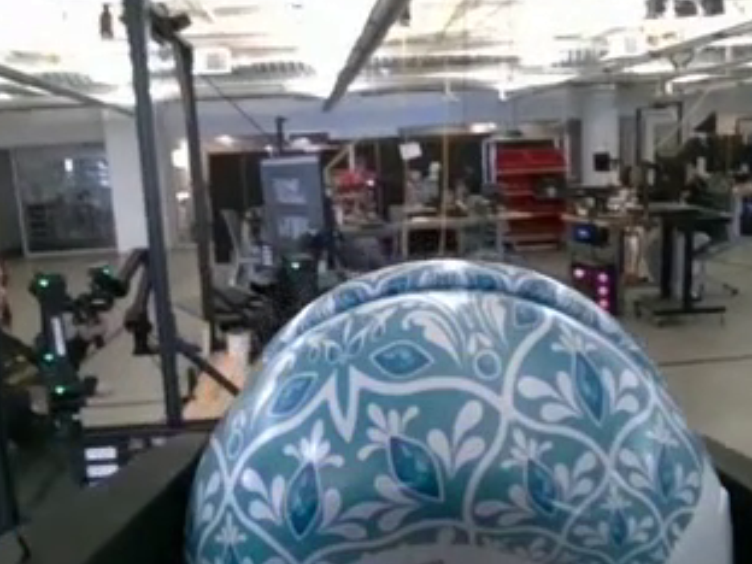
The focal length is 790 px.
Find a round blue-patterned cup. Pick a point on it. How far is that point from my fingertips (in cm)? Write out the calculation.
Where the fingertips would meet: pixel (451, 470), depth ≈ 10.9 cm
Round blue-patterned cup: pixel (461, 533), depth ≈ 7.7 cm
Forward = object depth - fingertip depth = 7.7 - 10.9 = -3.2 cm
Right of the fingertips ≈ -0.2 cm
Down from the fingertips ≈ 0.1 cm
Straight-line distance = √(forward² + right² + down²) = √((-3.2)² + (-0.2)² + 0.1²) = 3.2 cm
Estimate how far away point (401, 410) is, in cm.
7.9
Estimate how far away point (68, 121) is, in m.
5.305
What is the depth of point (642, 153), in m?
6.103
